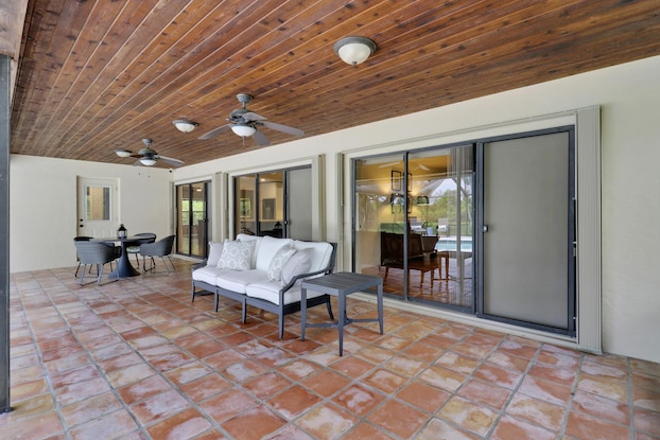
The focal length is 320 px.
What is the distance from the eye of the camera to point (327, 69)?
2829 mm

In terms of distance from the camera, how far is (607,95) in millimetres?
2782

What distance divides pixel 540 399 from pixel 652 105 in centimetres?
252

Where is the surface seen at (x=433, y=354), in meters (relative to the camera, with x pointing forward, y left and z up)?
(2.83, -0.92, -1.19)

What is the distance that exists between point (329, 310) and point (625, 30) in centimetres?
355

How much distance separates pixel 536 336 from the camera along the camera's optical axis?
10.3ft

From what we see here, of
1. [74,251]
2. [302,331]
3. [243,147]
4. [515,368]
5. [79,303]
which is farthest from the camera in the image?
[74,251]

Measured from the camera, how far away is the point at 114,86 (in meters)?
3.23

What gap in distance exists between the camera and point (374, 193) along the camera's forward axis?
485cm

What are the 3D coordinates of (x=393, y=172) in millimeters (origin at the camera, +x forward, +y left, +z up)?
(4595, -908, 686)

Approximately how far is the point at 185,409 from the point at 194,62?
2617mm

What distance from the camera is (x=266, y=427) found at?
1871 mm

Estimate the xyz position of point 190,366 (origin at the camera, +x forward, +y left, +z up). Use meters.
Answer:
(2.62, 1.14, -1.19)

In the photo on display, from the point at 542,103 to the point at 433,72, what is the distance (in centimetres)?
117

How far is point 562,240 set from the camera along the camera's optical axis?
3.07 metres

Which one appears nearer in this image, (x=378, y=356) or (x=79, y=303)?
(x=378, y=356)

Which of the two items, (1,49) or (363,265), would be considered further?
(363,265)

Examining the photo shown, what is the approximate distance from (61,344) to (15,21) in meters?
2.70

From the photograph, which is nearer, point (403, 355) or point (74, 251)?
point (403, 355)

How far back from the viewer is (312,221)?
5269 millimetres

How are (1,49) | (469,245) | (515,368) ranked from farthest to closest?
(469,245) > (515,368) > (1,49)

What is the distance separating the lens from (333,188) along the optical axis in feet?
16.2

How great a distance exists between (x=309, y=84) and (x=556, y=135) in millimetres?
2454
